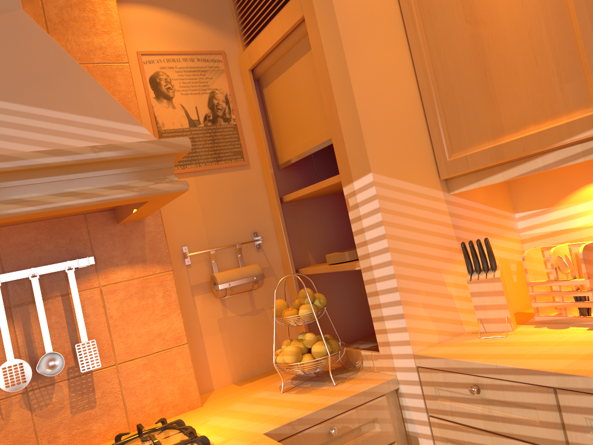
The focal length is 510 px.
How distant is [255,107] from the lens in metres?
2.12

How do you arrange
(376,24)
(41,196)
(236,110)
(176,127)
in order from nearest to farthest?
(41,196) < (376,24) < (176,127) < (236,110)

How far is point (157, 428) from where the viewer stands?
4.88ft

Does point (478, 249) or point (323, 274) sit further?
point (323, 274)

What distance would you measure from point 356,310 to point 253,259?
1.80 ft

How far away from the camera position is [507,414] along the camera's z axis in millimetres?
1278

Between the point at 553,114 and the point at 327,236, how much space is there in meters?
1.14

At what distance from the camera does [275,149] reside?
2.17 meters

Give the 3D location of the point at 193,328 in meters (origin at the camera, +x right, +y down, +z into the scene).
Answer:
(-0.39, 0.40, 1.94)

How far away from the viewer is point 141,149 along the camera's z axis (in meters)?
1.22

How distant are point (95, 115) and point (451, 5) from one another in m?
1.07

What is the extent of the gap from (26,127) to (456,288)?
4.30 feet

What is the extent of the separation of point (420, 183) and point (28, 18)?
1239mm

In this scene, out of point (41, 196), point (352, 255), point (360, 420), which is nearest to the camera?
point (41, 196)

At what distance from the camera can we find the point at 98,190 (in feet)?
3.94

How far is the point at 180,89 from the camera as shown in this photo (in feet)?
6.70

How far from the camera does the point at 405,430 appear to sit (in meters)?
1.63

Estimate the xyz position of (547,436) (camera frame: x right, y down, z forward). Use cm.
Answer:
(58, 49, 118)

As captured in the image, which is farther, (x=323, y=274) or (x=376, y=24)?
(x=323, y=274)

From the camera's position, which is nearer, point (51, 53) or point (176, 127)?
point (51, 53)

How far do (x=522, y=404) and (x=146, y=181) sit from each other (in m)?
1.06

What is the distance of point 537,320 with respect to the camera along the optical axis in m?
1.58

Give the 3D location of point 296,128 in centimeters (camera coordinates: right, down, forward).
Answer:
(0, -37, 201)
